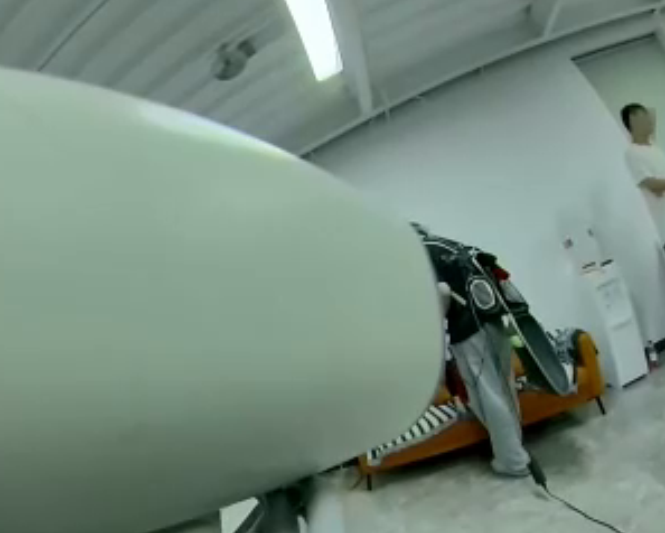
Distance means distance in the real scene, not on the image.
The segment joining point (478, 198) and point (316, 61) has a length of 1.705 m.
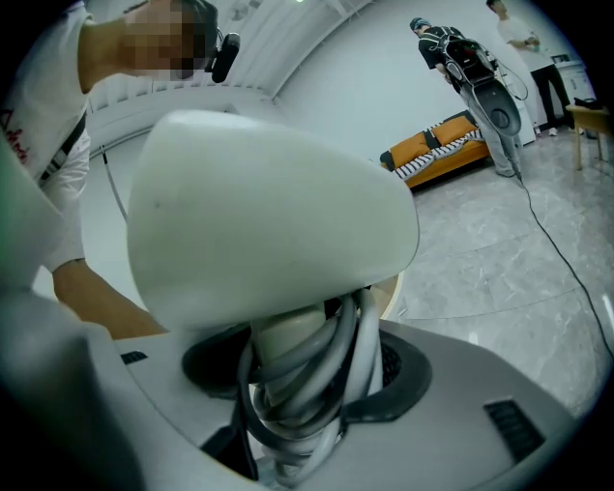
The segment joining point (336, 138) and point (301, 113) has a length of 0.849 m.
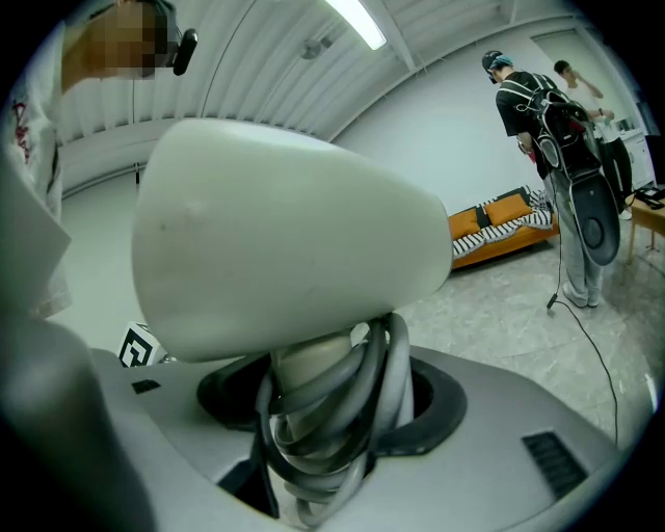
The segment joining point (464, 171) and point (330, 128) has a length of 2.256 m.
